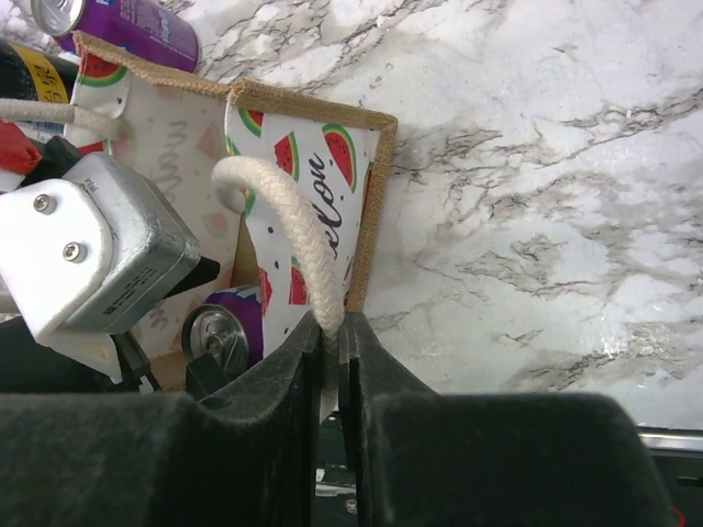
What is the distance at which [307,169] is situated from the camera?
9.31 inches

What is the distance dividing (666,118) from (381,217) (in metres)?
0.20

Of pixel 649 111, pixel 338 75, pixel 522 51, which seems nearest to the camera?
pixel 649 111

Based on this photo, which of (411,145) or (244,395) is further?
(411,145)

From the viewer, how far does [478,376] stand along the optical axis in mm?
321

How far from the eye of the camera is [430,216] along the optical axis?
1.076ft

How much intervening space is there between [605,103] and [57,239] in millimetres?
313

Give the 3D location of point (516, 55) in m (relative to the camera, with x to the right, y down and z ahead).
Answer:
(0.114, -0.147, 0.299)

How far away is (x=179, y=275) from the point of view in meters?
0.14

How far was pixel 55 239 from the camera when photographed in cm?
11.6

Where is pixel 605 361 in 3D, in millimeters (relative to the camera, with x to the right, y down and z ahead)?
(170, 65, 289)

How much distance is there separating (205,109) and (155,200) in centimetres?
20.6

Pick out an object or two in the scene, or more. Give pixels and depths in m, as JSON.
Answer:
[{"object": "can", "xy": [225, 331], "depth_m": 0.259}]

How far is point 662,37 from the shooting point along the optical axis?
0.27m

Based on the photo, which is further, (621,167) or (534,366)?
(534,366)

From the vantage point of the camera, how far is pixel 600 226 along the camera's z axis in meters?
0.29

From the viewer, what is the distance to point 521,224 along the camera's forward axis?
0.999 ft

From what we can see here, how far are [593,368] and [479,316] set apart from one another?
0.08 metres
